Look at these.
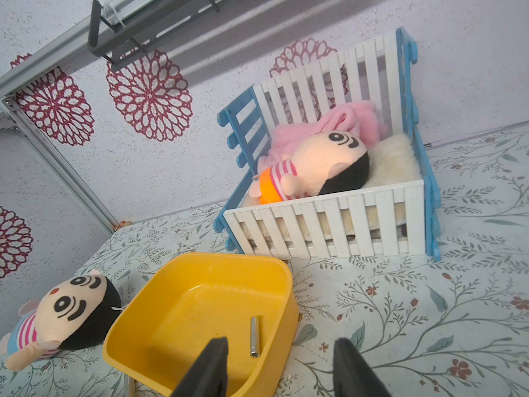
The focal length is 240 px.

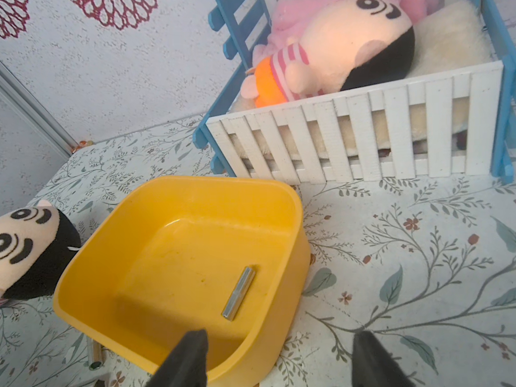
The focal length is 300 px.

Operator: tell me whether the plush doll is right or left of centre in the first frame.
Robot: left
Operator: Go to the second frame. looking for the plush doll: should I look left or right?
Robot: left
